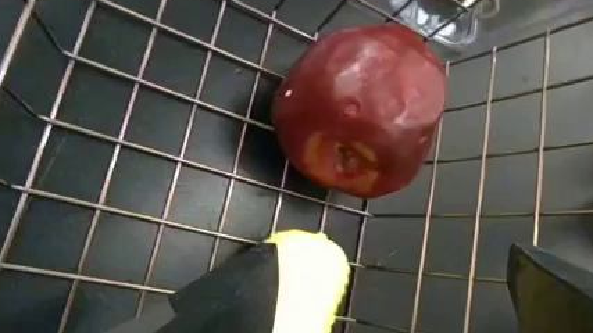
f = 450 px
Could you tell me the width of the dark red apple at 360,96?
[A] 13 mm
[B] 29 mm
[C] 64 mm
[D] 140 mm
[C]
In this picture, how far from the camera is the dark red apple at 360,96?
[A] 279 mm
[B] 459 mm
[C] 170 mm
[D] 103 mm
[C]
